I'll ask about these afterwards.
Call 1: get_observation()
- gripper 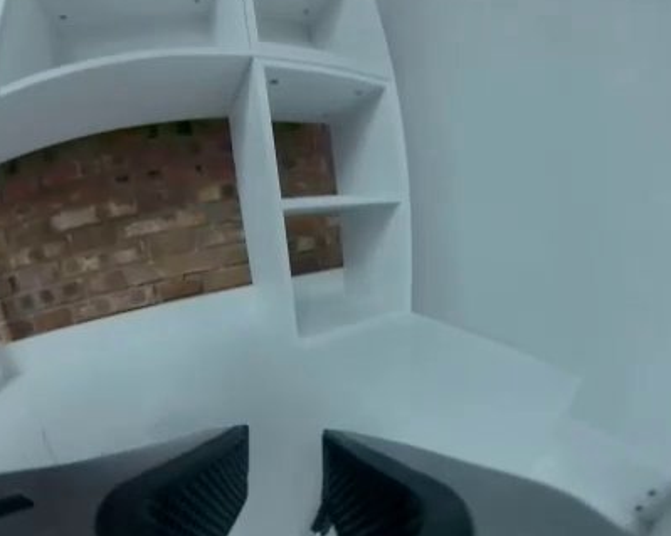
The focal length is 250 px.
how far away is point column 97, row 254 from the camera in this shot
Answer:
18.0 inches
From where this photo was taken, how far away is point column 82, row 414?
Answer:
8.7 inches
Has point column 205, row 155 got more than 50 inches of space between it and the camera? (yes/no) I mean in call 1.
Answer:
no
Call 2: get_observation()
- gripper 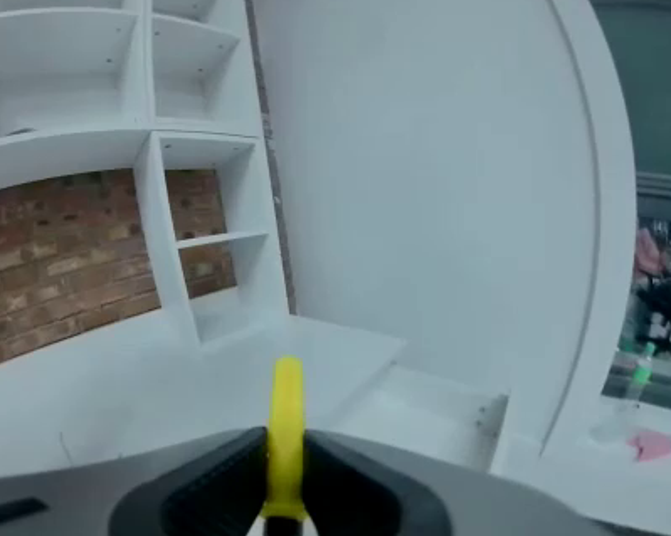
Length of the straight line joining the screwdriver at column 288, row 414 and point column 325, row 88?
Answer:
38.6 inches
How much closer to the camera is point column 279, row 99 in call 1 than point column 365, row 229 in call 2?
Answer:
13.6 inches
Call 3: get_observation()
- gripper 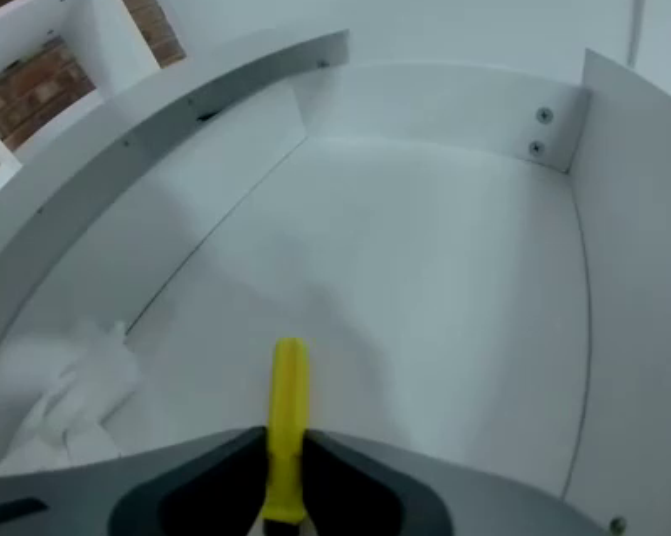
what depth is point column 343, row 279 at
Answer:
5.8 inches
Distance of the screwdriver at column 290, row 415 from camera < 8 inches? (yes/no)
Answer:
yes
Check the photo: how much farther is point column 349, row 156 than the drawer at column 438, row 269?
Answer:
3.4 inches
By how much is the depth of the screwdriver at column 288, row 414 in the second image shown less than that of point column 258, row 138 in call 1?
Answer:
11.5 inches
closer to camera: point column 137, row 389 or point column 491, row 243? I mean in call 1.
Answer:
point column 137, row 389
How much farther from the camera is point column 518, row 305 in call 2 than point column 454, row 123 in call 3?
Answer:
15.6 inches
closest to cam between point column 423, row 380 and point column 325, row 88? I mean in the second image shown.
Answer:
point column 423, row 380
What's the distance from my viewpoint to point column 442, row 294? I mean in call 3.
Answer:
5.3 inches
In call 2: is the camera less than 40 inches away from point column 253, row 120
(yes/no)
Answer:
yes
